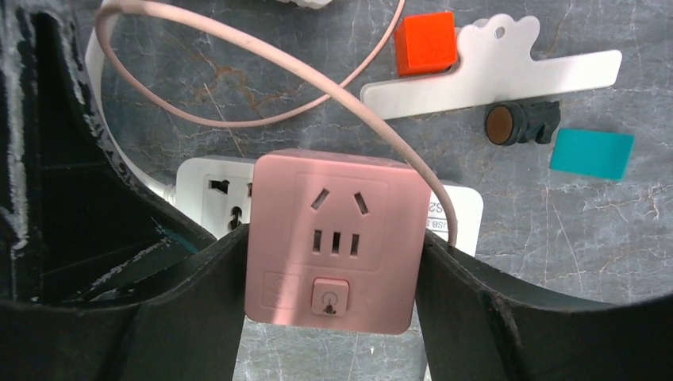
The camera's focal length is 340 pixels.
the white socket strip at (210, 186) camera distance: 0.17m
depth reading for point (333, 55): 0.19m
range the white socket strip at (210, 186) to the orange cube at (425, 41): 0.13m
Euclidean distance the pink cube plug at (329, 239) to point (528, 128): 0.14m
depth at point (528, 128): 0.19m
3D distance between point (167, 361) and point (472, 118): 0.19m
